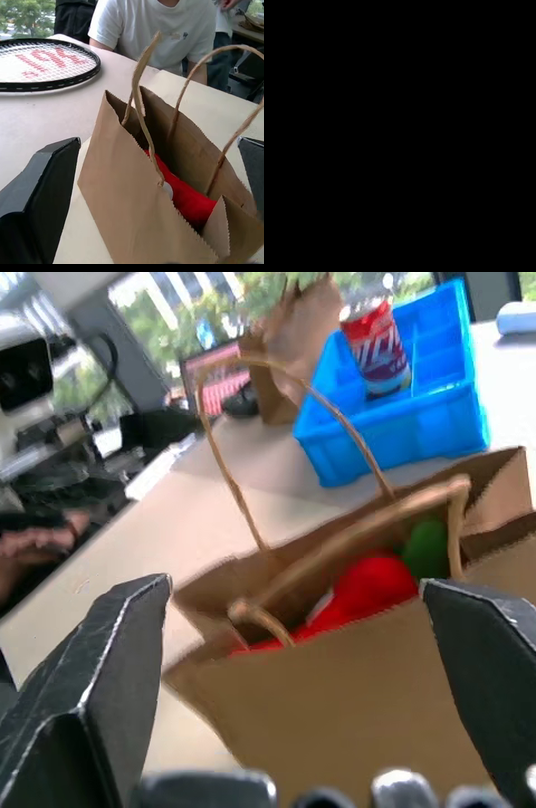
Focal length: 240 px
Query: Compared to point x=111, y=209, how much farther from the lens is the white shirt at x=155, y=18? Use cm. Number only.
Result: 61.3
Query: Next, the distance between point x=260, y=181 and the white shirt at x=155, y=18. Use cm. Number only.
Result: 88.2
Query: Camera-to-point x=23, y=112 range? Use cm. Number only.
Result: 43.8
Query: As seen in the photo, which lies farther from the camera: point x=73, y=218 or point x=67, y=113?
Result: point x=67, y=113
